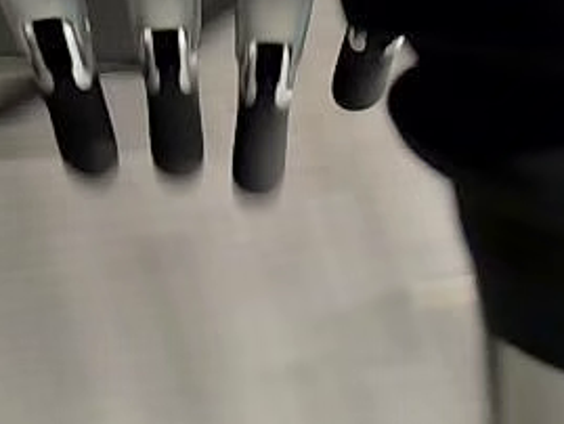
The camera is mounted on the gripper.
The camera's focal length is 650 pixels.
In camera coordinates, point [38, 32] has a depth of 12.9 cm.
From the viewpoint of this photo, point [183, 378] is 83.1 cm away.
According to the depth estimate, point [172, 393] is 81.7 cm from the camera.
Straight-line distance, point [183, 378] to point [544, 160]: 81.1 cm.
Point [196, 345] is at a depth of 85.2 cm.
